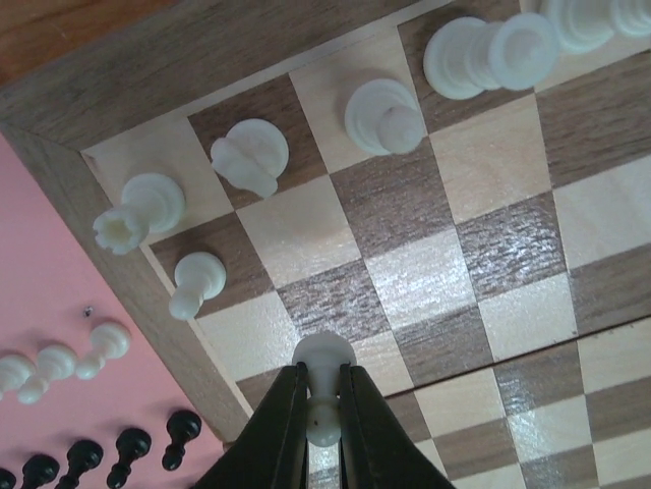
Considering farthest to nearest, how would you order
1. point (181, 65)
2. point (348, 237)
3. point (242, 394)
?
point (242, 394)
point (348, 237)
point (181, 65)

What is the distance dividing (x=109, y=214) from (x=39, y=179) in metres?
0.043

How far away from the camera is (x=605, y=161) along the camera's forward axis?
116 mm

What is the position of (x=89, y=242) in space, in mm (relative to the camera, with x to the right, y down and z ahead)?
(-74, -1, 125)

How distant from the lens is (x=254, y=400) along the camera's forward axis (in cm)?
15.2

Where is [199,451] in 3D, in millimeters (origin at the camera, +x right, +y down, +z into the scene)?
(-59, 100, 192)

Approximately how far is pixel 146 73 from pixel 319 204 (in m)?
0.059

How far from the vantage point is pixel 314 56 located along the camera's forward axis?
0.344 ft

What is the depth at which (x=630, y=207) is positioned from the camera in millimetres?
122

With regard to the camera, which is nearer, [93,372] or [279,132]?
[279,132]

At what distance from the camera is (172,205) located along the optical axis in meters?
0.115

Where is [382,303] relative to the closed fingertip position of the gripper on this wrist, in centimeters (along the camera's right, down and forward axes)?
(2.0, -1.5, 4.0)

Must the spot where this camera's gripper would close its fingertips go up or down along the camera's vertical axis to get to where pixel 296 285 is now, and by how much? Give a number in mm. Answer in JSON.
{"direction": "up", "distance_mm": 21}

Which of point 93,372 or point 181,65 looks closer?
point 181,65

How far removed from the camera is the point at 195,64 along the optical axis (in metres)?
0.105

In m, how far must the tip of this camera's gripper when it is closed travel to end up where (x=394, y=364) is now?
0.057

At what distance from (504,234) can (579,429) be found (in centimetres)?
9.8

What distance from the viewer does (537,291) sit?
134 millimetres

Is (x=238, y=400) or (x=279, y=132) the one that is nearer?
(x=279, y=132)

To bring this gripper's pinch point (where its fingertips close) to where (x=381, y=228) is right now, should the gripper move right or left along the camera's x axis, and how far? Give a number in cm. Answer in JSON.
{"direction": "right", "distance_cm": 1.8}

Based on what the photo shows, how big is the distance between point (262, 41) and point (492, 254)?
0.094m

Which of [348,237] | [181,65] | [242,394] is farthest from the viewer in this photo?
[242,394]

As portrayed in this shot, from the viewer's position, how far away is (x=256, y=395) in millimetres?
151

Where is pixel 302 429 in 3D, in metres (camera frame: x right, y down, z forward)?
(-0.004, 0.034, 0.075)

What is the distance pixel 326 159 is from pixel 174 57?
0.049 meters

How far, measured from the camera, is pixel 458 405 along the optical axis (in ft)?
0.505

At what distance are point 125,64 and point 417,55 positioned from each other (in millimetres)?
78
